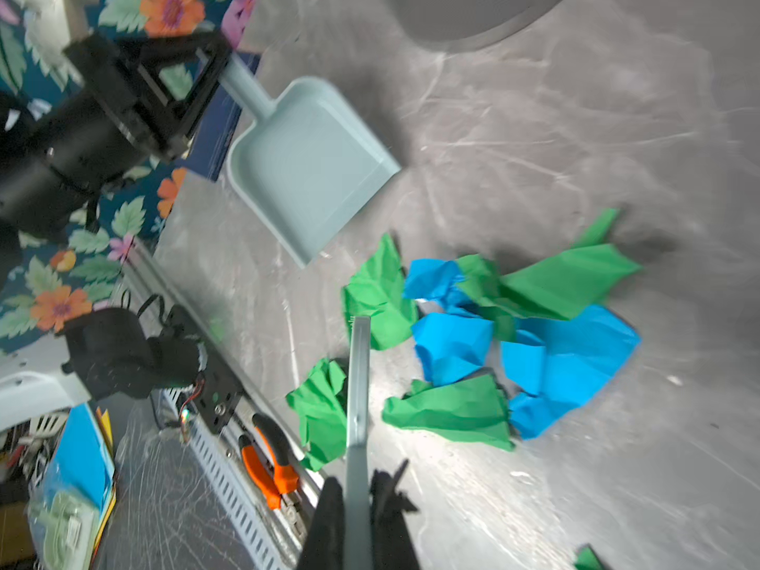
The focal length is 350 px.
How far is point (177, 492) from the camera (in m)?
0.472
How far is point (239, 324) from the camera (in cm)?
46.1
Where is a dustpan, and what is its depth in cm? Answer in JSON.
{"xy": [309, 163], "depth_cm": 32.2}
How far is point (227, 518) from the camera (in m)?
0.411
